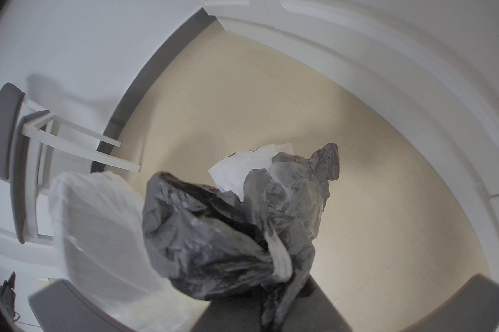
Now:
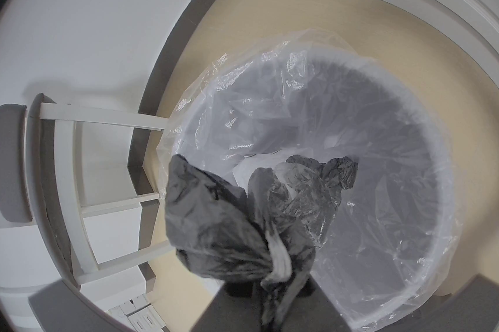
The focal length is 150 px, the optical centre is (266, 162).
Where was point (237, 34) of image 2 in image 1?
[180, 87]
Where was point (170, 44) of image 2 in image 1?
[143, 75]
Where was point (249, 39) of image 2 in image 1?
[182, 96]
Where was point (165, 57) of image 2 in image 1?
[137, 86]
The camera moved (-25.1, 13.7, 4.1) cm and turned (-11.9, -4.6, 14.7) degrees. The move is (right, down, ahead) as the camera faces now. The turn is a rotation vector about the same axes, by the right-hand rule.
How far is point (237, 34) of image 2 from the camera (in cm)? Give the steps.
Match in image 1: (180, 87)
Lens distortion: too large to triangulate
Depth by eye ≈ 38.5 cm
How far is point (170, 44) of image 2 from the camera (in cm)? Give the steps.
Match in image 1: (143, 75)
Lens distortion: too large to triangulate
Depth by eye ≈ 46.1 cm
